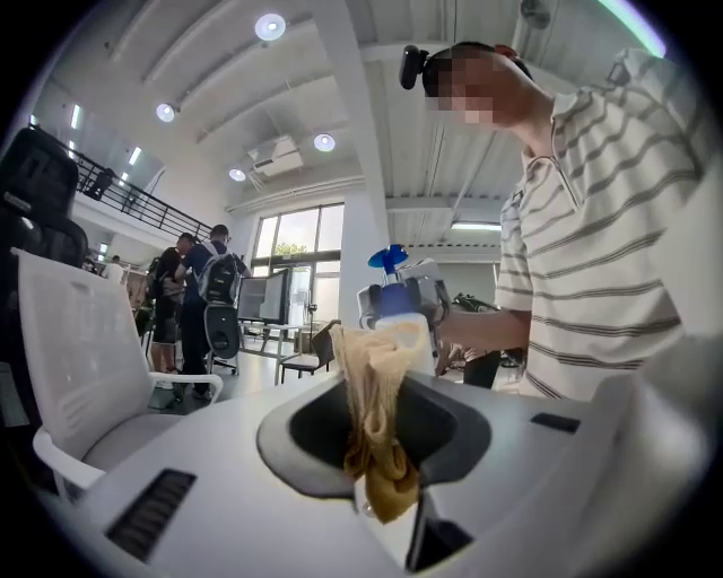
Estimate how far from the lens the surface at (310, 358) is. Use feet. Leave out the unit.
5.0
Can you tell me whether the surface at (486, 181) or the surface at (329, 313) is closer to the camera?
surface at (486, 181)
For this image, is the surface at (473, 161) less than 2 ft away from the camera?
No.
